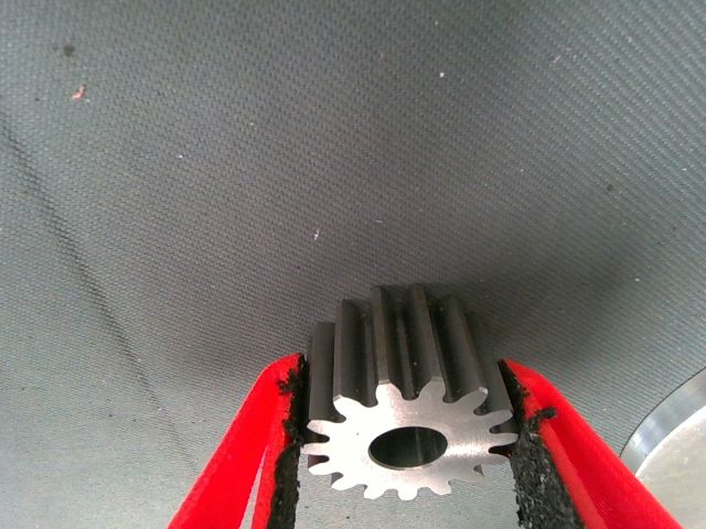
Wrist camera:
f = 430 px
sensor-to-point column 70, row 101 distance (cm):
6
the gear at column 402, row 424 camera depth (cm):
8
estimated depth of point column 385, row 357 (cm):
7
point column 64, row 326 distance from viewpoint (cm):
9
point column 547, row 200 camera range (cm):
8
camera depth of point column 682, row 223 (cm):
8
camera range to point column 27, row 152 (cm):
7
